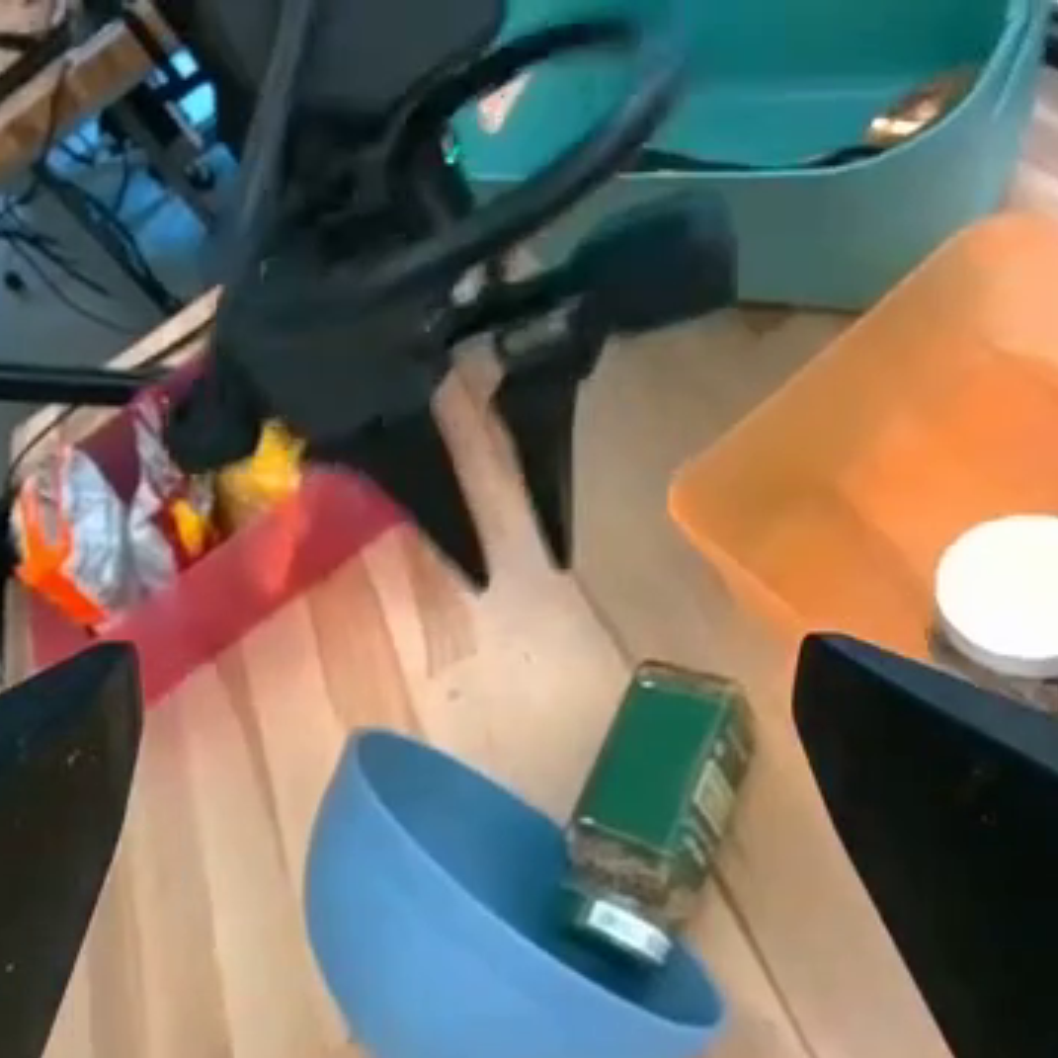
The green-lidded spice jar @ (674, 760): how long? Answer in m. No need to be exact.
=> 0.10 m.
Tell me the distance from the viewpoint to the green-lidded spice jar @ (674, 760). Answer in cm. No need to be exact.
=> 35 cm.
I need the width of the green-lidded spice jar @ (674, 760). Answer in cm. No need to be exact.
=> 5 cm.
